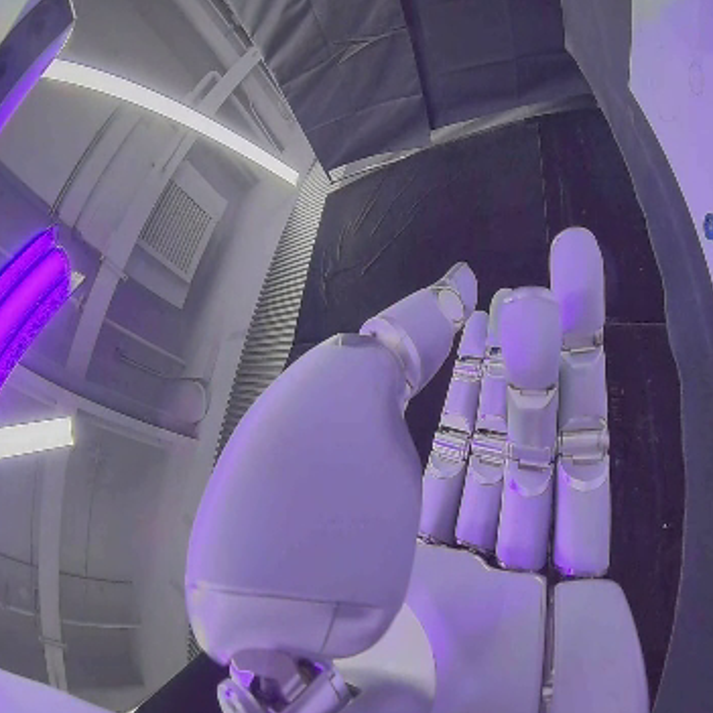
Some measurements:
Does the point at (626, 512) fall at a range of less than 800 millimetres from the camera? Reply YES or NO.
YES

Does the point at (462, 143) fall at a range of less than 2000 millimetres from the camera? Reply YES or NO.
YES

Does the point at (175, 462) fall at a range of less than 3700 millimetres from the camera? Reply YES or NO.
YES

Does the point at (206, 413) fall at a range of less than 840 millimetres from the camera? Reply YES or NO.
NO

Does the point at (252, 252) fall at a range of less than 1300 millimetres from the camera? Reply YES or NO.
NO

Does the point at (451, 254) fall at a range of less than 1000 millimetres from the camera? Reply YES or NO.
YES

